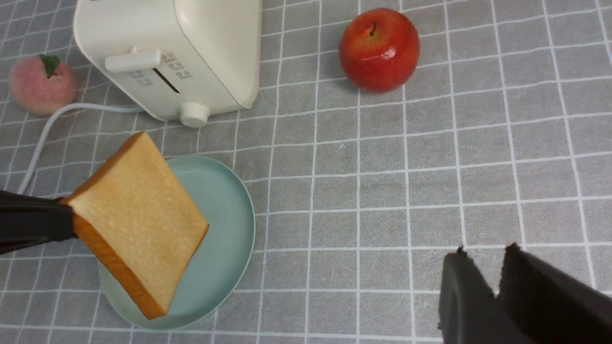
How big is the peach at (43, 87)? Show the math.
Real span ≈ 7.5 cm
Endpoints: (36, 56), (49, 114)
Apparent span = √((49 − 36)² + (114 − 56)²) = 59 px
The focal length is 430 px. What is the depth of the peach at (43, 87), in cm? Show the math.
Distance from the camera = focal length × real span ÷ apparent span = 430 × 7.5 ÷ 59 = 54.7 cm
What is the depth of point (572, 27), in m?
0.428
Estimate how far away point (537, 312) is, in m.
0.088
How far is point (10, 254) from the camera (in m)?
0.539
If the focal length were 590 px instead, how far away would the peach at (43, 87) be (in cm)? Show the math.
Distance from the camera = focal length × real span ÷ apparent span = 590 × 7.5 ÷ 59 = 75.0 cm
